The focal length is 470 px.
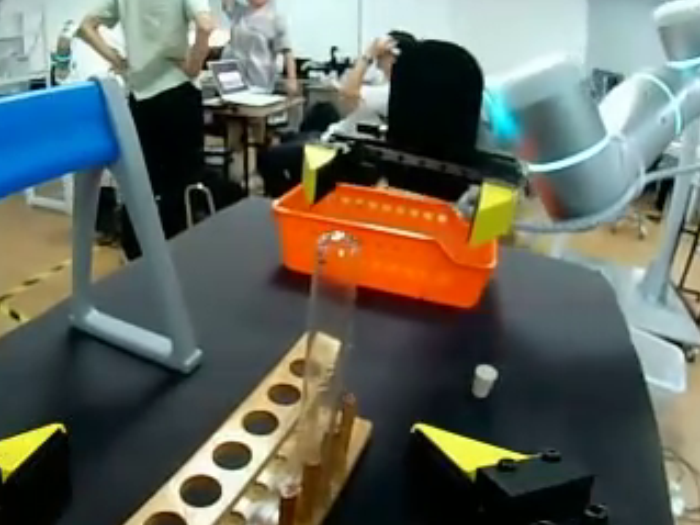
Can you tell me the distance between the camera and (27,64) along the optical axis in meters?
3.66

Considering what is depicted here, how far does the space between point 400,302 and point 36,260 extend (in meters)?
2.35

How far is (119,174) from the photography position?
1.133 ft

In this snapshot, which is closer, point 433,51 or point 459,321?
point 433,51

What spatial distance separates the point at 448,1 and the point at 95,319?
5246 millimetres

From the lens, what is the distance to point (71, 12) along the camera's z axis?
403.8cm

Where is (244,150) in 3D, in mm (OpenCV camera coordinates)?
(-698, -766, 3058)

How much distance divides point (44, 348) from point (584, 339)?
63.6cm

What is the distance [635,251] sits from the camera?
3115mm

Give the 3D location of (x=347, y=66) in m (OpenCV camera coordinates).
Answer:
(0.051, -1.982, 4.496)

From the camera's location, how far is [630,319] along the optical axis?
196.7 centimetres

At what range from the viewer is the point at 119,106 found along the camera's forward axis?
1.084ft

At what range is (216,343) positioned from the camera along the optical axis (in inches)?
18.21

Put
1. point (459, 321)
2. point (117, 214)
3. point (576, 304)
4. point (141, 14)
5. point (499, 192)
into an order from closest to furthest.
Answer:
point (499, 192), point (459, 321), point (576, 304), point (141, 14), point (117, 214)

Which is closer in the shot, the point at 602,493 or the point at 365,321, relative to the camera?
the point at 602,493

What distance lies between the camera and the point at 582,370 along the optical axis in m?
0.48

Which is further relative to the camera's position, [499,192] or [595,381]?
[595,381]

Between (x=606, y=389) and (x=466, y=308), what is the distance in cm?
21.1

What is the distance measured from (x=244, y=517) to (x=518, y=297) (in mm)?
480

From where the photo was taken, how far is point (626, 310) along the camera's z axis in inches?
79.93

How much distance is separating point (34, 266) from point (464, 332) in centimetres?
235.4

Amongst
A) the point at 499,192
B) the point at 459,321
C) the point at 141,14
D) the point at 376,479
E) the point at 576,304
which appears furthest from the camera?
the point at 141,14

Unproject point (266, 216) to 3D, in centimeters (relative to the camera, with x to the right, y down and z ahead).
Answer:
(-14.5, -8.1, 80.5)
